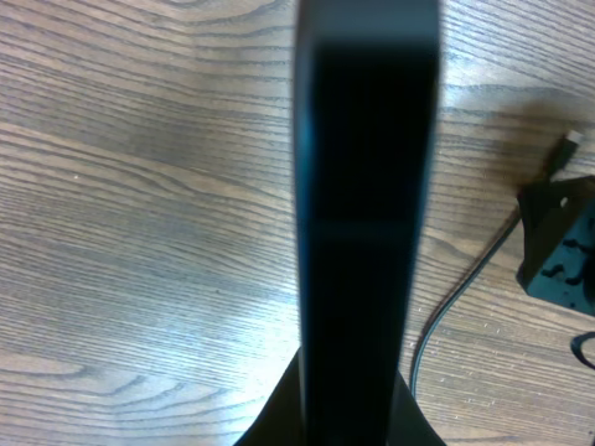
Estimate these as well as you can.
How far does the camera sit from the surface at x=44, y=99? No need to be exact. Use a full sentence.
The estimated depth of the surface at x=44, y=99 from the camera is 0.26 m.
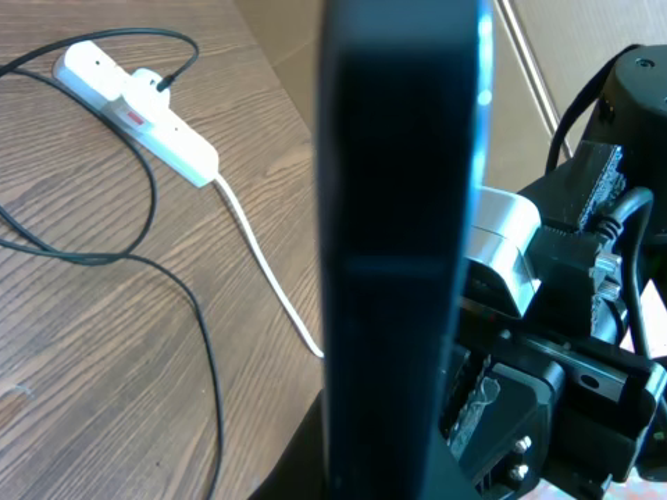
How far does the camera sit from the surface at x=566, y=224? No need to be exact. Use a full sentence.
The estimated depth of the surface at x=566, y=224 from the camera is 0.12 m.
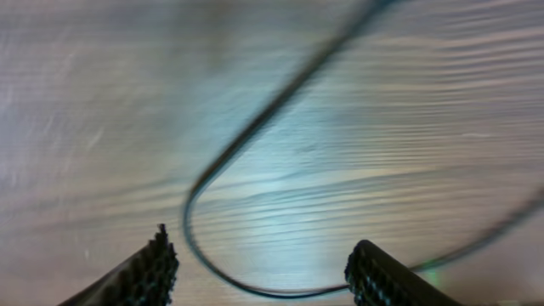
How far does the camera sit from the surface at x=376, y=71? No need to be exact. Use a full sentence.
The estimated depth of the surface at x=376, y=71 from the camera is 0.12 m.
